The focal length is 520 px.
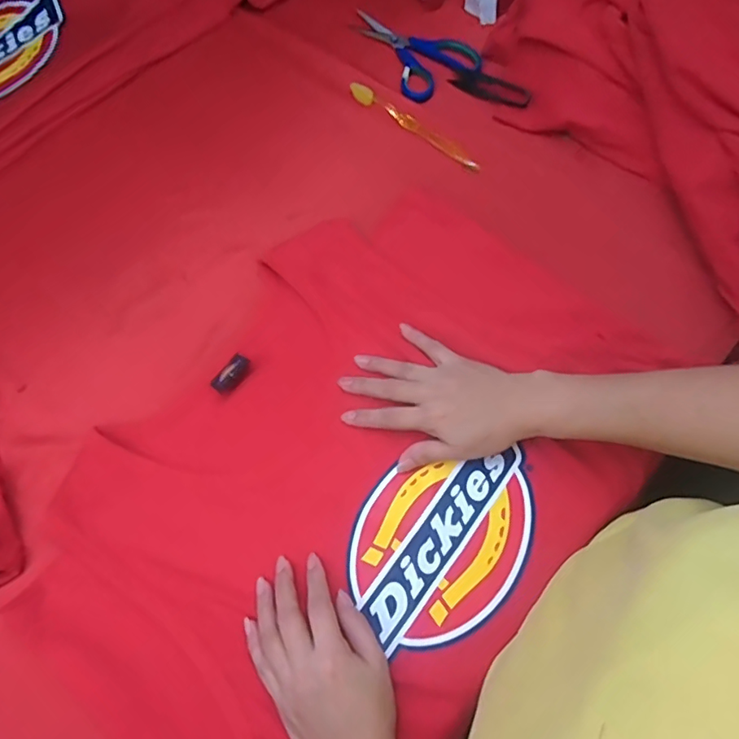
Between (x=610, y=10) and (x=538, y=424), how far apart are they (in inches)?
17.00

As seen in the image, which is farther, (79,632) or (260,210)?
(260,210)

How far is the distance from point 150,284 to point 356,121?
11.53 inches

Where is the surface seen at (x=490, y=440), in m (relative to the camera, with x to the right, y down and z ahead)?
(0.100, 0.059, 0.425)

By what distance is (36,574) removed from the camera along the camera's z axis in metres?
0.430

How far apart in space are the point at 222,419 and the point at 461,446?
214 mm

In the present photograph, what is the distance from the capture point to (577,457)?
444 mm

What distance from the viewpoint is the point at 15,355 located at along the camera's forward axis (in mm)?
505

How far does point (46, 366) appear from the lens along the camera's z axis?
1.643ft

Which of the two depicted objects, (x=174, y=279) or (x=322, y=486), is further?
(x=174, y=279)

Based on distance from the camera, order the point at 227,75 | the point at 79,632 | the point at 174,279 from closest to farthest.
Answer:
the point at 79,632
the point at 174,279
the point at 227,75

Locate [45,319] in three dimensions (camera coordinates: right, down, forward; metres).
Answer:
(-0.326, -0.050, 0.518)

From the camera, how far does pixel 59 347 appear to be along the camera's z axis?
50.9 cm

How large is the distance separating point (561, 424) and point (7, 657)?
0.475 m

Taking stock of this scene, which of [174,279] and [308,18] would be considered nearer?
[174,279]

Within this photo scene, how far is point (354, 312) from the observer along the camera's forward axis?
0.494m

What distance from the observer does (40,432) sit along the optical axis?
47.2cm

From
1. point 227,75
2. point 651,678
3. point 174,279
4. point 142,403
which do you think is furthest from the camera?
point 227,75

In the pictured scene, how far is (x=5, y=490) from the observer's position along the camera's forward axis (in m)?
0.446

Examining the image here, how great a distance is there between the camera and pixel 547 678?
27.8cm

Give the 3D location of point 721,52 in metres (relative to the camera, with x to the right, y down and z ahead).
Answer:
(0.326, -0.294, 0.478)

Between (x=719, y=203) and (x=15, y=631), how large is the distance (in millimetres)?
715

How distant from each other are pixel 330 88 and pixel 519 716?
0.634 meters
